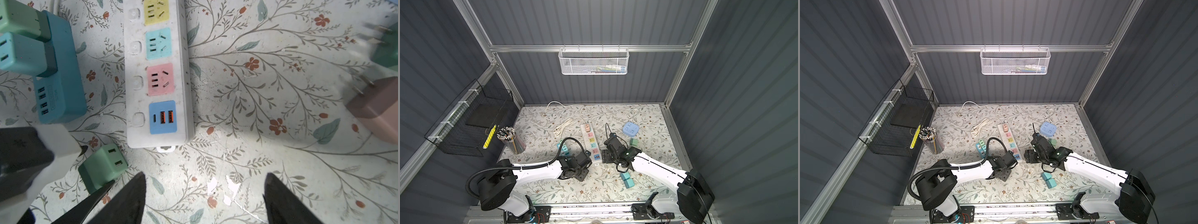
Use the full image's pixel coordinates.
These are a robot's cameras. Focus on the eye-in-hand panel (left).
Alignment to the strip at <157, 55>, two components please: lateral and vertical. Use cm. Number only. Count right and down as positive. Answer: [-5.5, -4.2]
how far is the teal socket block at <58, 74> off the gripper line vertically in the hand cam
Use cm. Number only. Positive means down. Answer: -1.3
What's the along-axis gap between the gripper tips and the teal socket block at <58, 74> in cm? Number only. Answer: 14.5
